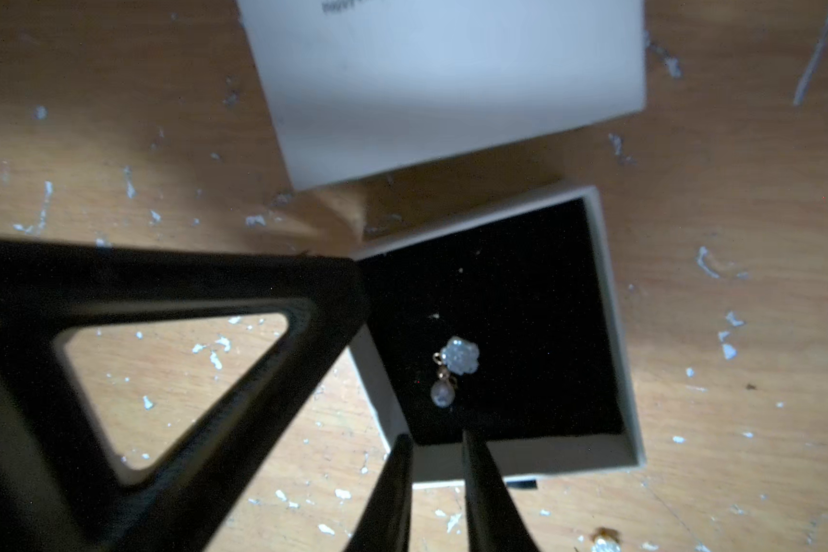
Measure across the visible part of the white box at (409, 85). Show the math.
Real span ≈ 8.0 cm
Endpoints: (262, 85), (644, 85)
Span in the image = 644 - 262 = 382 px
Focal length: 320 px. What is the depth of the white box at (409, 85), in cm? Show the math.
Distance = focal length × real span / span in the image = 320 × 8.0 / 382 = 6.7 cm
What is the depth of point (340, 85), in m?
0.071
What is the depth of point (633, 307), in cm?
10.6
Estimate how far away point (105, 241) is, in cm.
14.2
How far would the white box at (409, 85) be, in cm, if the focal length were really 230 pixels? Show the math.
Distance = focal length × real span / span in the image = 230 × 8.0 / 382 = 4.8 cm
